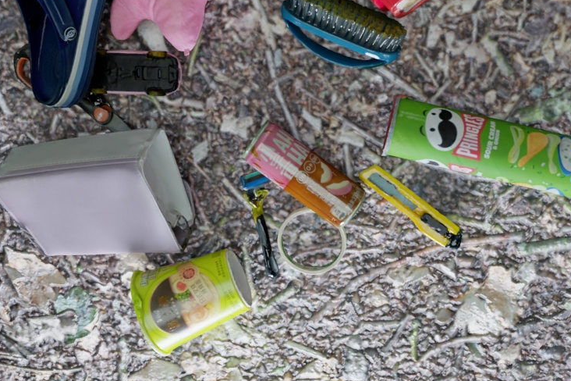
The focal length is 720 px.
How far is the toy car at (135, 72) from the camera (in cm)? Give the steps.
Edges: (93, 71), (181, 74)
Physical size across the view: about 10.5 cm
Apparent size = sqrt((181 - 93)^2 + (74 - 71)^2) = 88 px
Depth = focal length * physical size / apparent size = 720 * 10.5 / 88 = 85.9 cm
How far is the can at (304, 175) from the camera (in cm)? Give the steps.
Edges: (254, 138), (355, 212)
Physical size across the view: about 14.8 cm
Apparent size = sqrt((355 - 254)^2 + (212 - 138)^2) = 125 px
Depth = focal length * physical size / apparent size = 720 * 14.8 / 125 = 85.2 cm
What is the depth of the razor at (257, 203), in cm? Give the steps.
Edges: (248, 173), (278, 276)
Physical size across the view: about 13.3 cm
Apparent size = sqrt((278 - 248)^2 + (276 - 173)^2) = 107 px
Depth = focal length * physical size / apparent size = 720 * 13.3 / 107 = 89.5 cm
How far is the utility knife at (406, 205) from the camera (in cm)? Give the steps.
Edges: (362, 170), (460, 245)
Physical size across the view: about 14.9 cm
Apparent size = sqrt((460 - 362)^2 + (245 - 170)^2) = 123 px
Depth = focal length * physical size / apparent size = 720 * 14.9 / 123 = 87.2 cm
